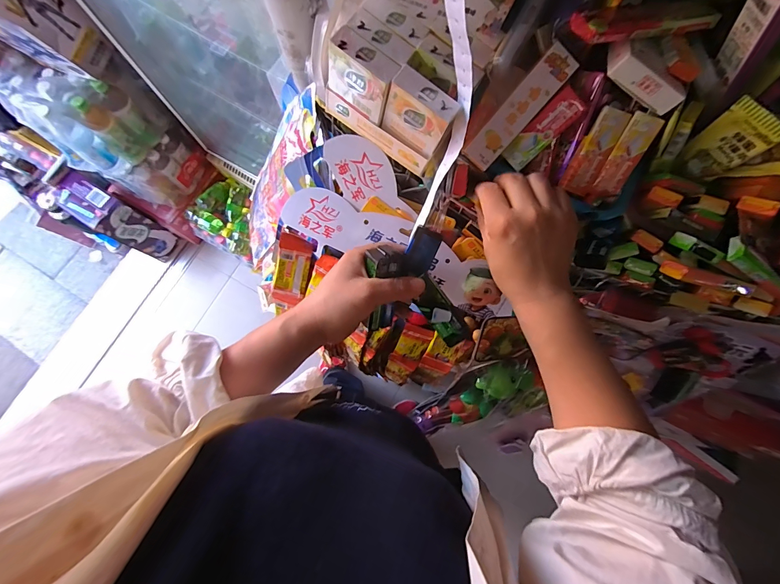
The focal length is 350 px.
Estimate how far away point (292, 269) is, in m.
0.444
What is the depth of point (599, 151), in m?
0.341
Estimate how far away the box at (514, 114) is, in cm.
33.4
